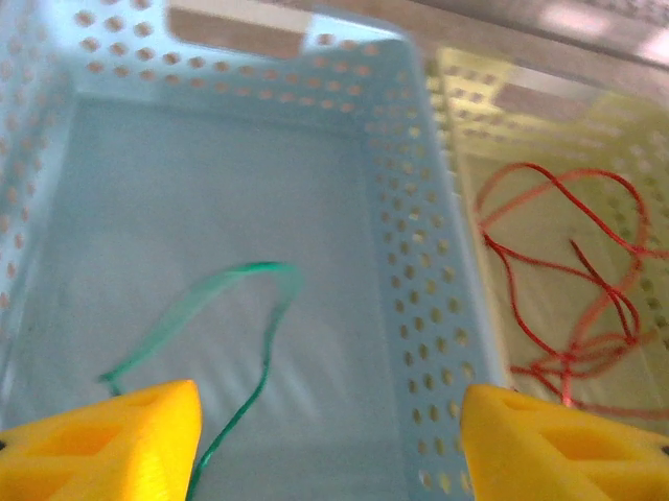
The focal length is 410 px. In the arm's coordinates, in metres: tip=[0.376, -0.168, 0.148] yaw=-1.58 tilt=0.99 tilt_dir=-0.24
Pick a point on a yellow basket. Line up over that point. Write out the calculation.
Yellow basket: at (505, 112)
Going straight down, the gripper lands at: (243, 440)
Offset right in the picture ~ 0.169 m
Offset up in the picture ~ 0.235 m
Picture right, in the arm's axes = (cos(yaw), sin(yaw)) = (cos(-1.58), sin(-1.58)) = (-0.009, -1.000)
Picture up, in the arm's axes = (-sin(yaw), cos(yaw)) = (1.000, -0.009)
Move = offset right * picture right + offset up * picture up = 0.169 * (-0.009, -1.000) + 0.235 * (1.000, -0.009) = (0.233, -0.171) m
Target = tip + move = (0.376, -0.168) + (0.233, -0.171) = (0.609, -0.339) m
Distance to move = sqrt(0.233**2 + (-0.171)**2) = 0.289 m
Already lined up (within 0.02 m)? 0.289 >= 0.02, so no
